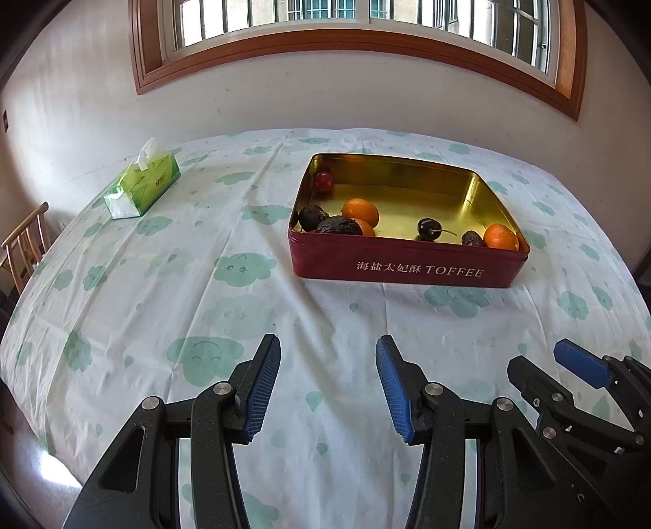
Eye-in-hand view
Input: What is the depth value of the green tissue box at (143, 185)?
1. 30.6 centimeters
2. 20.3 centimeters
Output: 1
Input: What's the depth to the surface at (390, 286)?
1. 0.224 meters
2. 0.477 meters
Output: 1
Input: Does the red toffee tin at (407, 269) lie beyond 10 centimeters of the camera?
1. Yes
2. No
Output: 1
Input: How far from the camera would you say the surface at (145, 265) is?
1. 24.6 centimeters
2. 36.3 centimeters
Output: 1
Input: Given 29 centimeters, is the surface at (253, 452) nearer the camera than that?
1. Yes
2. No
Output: 1
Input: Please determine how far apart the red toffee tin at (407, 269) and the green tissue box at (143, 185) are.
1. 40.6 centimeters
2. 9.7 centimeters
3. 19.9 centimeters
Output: 1
